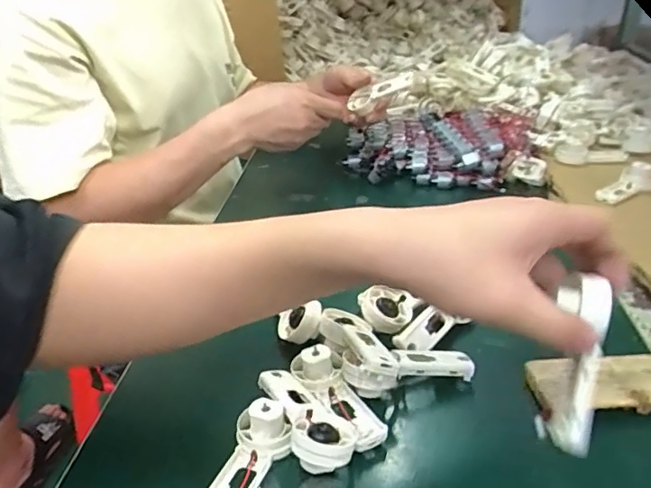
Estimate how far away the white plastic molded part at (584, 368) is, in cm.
30.1
